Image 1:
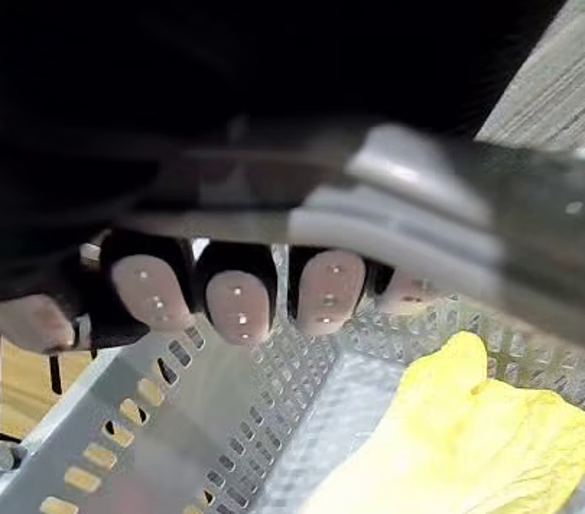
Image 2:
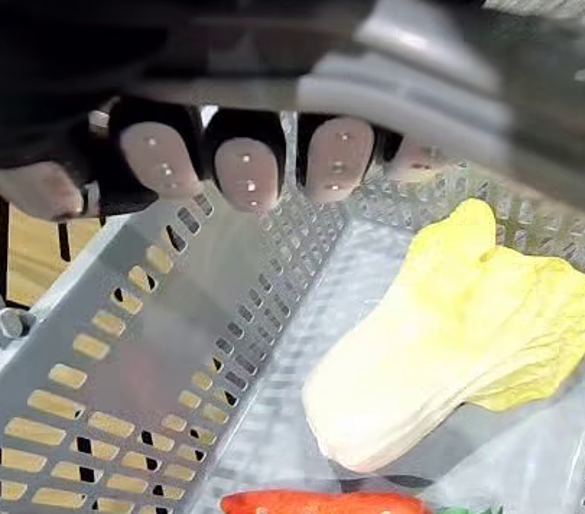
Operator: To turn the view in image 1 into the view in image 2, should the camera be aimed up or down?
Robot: down
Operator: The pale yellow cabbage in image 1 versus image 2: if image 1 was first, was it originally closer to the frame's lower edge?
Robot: yes
